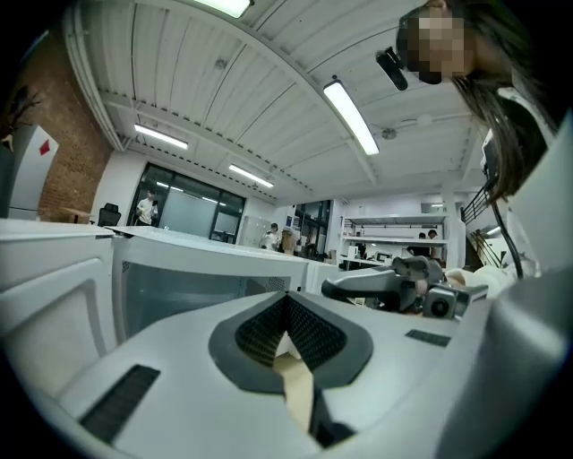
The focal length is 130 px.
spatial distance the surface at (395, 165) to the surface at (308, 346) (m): 3.43
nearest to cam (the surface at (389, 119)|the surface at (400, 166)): surface at (389, 119)
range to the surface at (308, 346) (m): 0.07
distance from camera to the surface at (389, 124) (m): 1.43
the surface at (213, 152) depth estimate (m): 2.90
